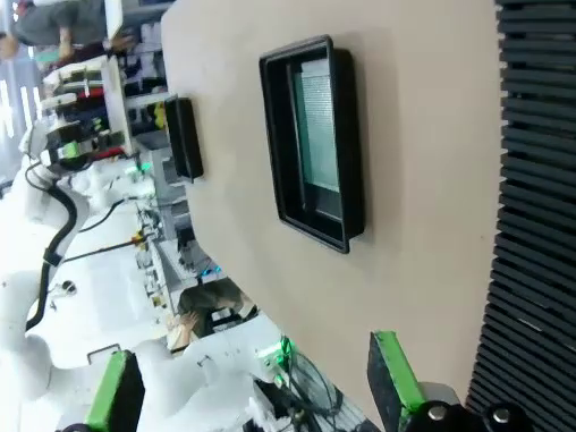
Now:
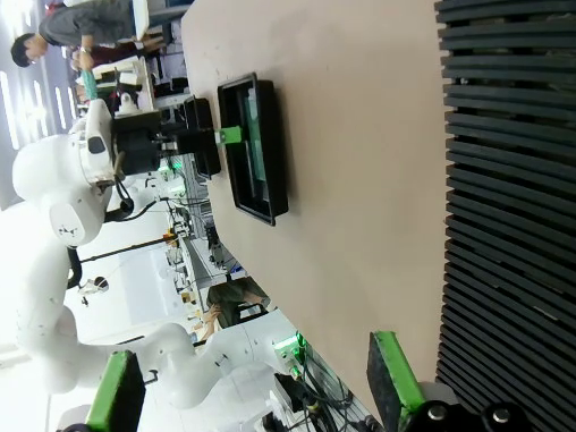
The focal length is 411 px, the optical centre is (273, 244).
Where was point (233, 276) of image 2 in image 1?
[203, 279]
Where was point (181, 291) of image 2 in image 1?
[152, 295]
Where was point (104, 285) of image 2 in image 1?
[73, 289]
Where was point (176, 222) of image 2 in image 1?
[145, 225]
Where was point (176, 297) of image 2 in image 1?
[146, 301]
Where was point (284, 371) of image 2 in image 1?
[266, 379]
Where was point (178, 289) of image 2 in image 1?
[148, 293]
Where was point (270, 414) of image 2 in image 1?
[250, 421]
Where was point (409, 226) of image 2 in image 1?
[438, 241]
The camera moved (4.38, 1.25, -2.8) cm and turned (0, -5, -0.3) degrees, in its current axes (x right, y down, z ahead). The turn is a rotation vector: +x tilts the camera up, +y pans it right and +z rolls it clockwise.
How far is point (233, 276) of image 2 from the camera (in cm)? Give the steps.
Same point in image 1: (203, 279)
Lens distortion: small
Corrected for the turn = (203, 279) rotated by (0, 5, 0.3) degrees = (239, 278)
Parallax in x = 239 - 233 = 6 px, too small to triangulate
Estimated depth ≈ 294.3 cm
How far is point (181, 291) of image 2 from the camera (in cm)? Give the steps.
Same point in image 1: (152, 295)
Lens distortion: small
Corrected for the turn = (152, 295) rotated by (0, 5, 0.3) degrees = (190, 293)
Parallax in x = 190 - 181 = 9 px, too small to triangulate
Estimated depth ≈ 268.9 cm
